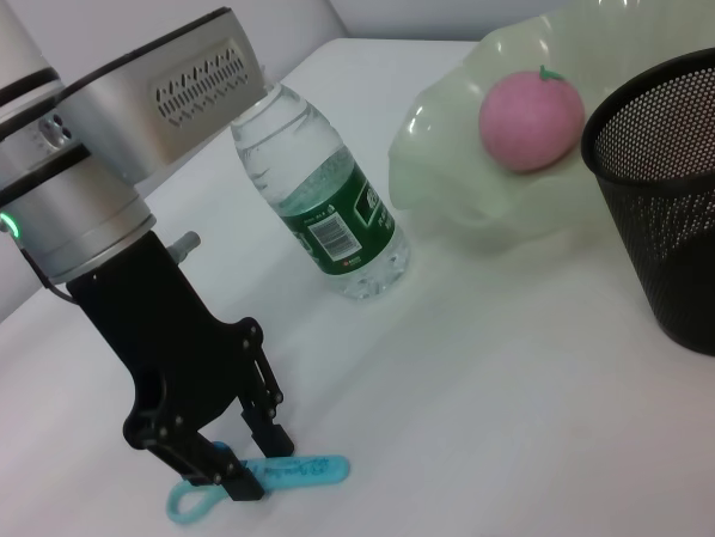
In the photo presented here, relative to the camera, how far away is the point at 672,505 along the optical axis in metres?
0.28

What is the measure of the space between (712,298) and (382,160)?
34.8cm

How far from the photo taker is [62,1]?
29.84 inches

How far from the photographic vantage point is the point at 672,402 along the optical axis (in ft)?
1.03

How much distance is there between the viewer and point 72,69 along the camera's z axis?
78.3cm

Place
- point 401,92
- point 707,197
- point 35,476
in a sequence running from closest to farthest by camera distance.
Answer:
point 707,197, point 35,476, point 401,92

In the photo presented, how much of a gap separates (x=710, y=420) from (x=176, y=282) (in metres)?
0.24

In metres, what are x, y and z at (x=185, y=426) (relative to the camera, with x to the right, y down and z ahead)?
(-0.079, 0.073, 0.336)

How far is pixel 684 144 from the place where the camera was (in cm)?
32.3

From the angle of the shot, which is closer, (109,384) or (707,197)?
(707,197)

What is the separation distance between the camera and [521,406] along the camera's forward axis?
35.3 centimetres

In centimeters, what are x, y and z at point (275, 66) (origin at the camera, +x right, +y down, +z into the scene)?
(-10.0, -24.7, 88.5)

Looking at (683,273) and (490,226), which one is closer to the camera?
(683,273)

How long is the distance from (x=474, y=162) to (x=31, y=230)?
298 millimetres

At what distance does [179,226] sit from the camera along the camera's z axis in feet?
2.38

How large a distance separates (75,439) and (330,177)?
29.1 centimetres

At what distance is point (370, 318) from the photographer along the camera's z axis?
18.21 inches

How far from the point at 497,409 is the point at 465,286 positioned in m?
0.10

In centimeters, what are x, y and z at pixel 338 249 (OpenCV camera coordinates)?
(-1.1, -1.2, 44.7)

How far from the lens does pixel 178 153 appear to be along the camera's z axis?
0.29 meters

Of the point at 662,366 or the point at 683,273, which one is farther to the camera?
the point at 662,366

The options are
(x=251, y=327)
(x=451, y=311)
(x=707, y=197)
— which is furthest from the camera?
(x=451, y=311)

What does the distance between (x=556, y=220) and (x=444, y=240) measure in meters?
0.09
